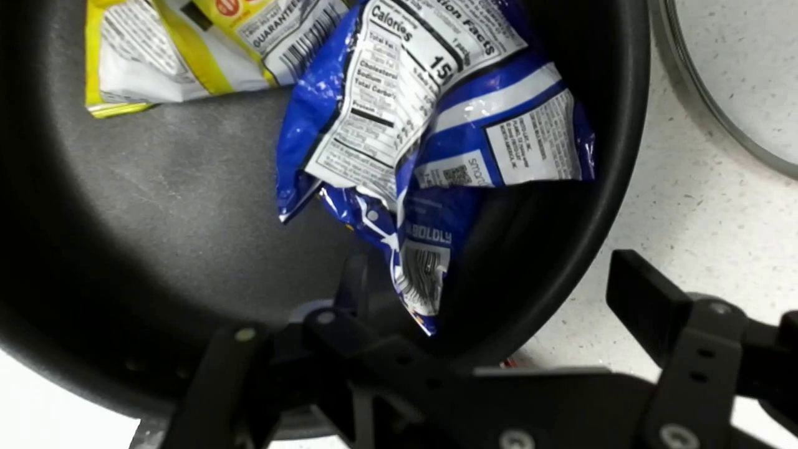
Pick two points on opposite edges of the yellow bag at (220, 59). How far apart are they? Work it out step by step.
Real size ~ 8.6 cm
Opposite edges: (85, 59), (310, 59)
Size in the image = 310 - 85 = 225 px
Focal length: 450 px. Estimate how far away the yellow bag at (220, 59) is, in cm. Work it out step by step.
Distance from the camera = focal length * real size / size in the image = 450 * 8.6 / 225 = 17.2 cm
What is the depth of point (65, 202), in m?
0.210
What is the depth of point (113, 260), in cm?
21.8
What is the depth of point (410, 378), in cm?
8.5
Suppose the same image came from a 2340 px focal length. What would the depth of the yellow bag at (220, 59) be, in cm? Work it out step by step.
Distance from the camera = focal length * real size / size in the image = 2340 * 8.6 / 225 = 89.4 cm
